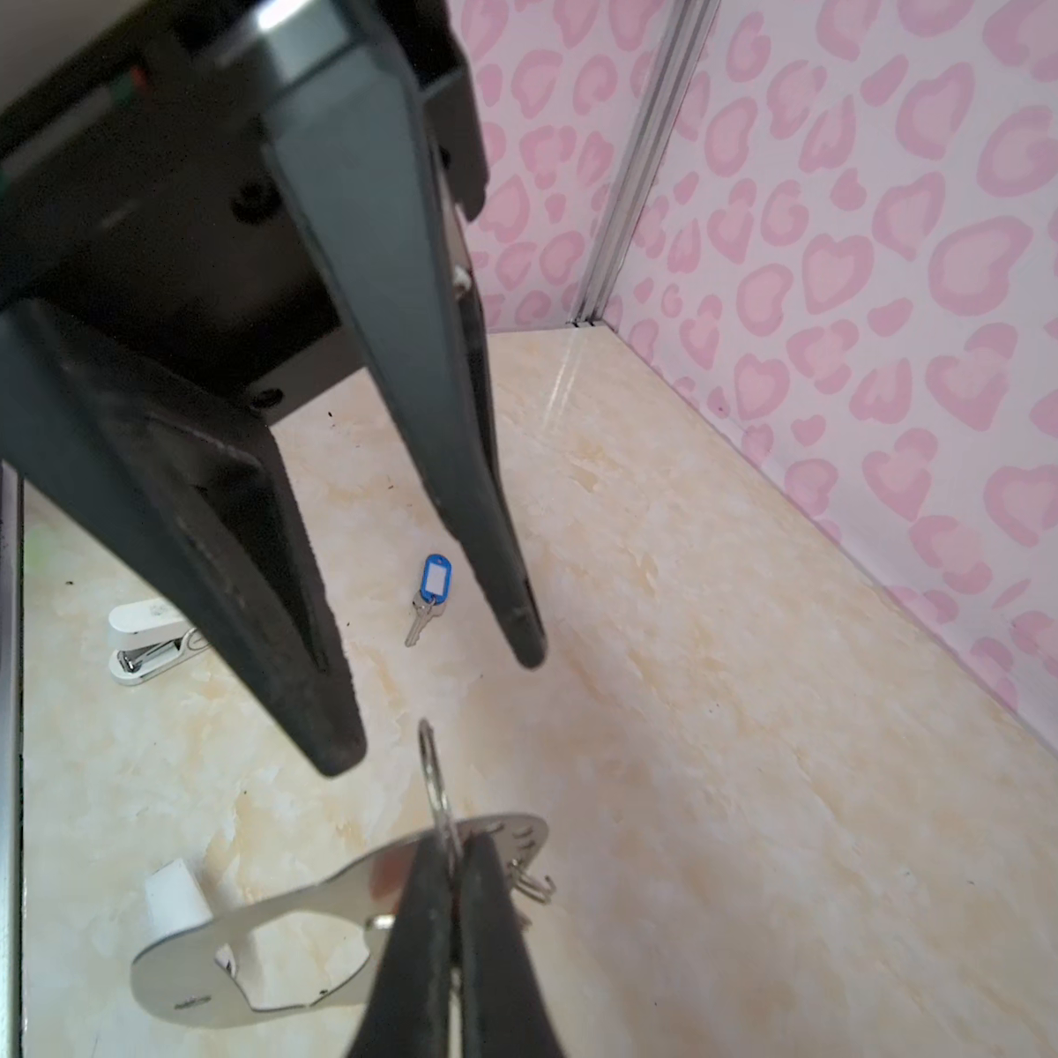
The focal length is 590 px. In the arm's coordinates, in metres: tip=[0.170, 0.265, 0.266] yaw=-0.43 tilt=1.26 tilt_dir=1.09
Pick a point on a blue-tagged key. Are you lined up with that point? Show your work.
Blue-tagged key: pixel (434, 604)
Going straight down, the gripper lands: below the image
Offset right in the image ~ 0.036 m
Offset up in the image ~ 0.259 m
Image right, in the arm's axes = (cos(yaw), sin(yaw)) = (cos(-0.43), sin(-0.43)) = (0.909, -0.417)
Image up, in the arm's axes = (-sin(yaw), cos(yaw)) = (0.417, 0.909)
Move = offset right * image right + offset up * image up = 0.036 * (0.909, -0.417) + 0.259 * (0.417, 0.909) = (0.141, 0.220) m
Target = tip + move = (0.170, 0.265) + (0.141, 0.220) = (0.311, 0.485) m
Distance to move = sqrt(0.141**2 + 0.220**2) = 0.261 m
Lined up (within 0.02 m)? 0.261 >= 0.02, so no
